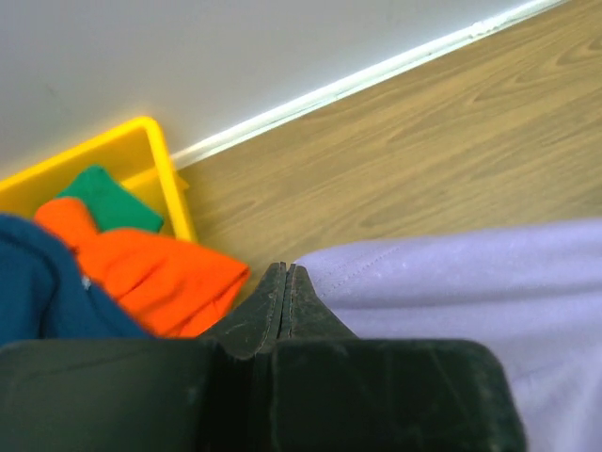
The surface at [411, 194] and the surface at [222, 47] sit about 217 mm from each other.
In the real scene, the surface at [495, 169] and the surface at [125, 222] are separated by 332 mm, point to point.
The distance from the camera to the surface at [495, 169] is 348 mm.
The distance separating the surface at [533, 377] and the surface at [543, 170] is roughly 185 mm.
